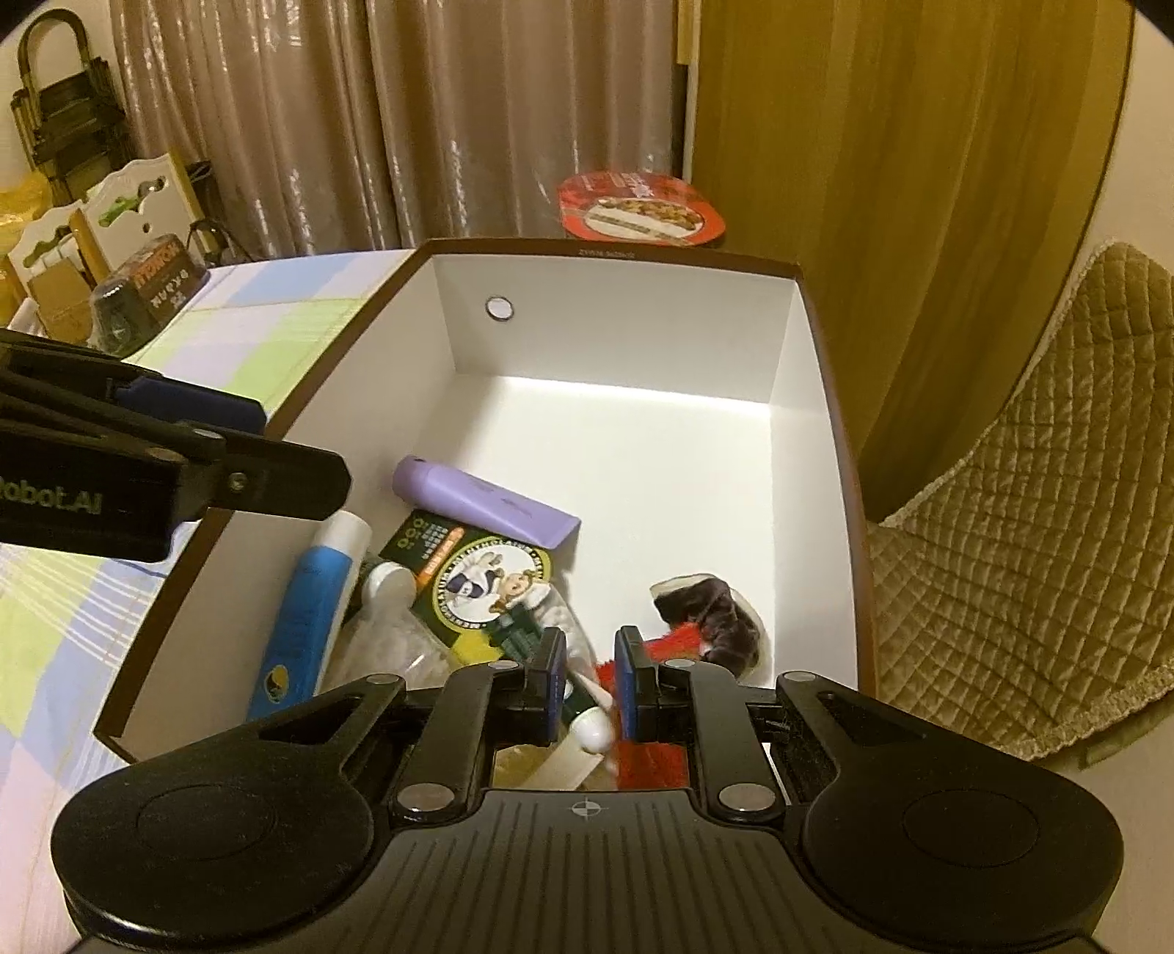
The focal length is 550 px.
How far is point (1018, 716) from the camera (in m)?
0.395
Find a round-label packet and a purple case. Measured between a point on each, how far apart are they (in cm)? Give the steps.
Round-label packet: at (485, 580), depth ≈ 28.1 cm
Purple case: at (485, 500), depth ≈ 30.4 cm
Gap across the image ≈ 4.2 cm
Depth gap = 30.4 − 28.1 = 2.3 cm
Total distance = √(gap across the image² + depth gap²) = √(4.2² + 2.3²) = 4.8 cm
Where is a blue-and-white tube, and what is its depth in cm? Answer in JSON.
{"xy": [309, 610], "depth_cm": 22.4}
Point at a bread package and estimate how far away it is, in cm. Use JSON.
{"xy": [144, 294], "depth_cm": 48.3}
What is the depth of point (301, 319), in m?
0.493
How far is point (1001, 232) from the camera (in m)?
0.441
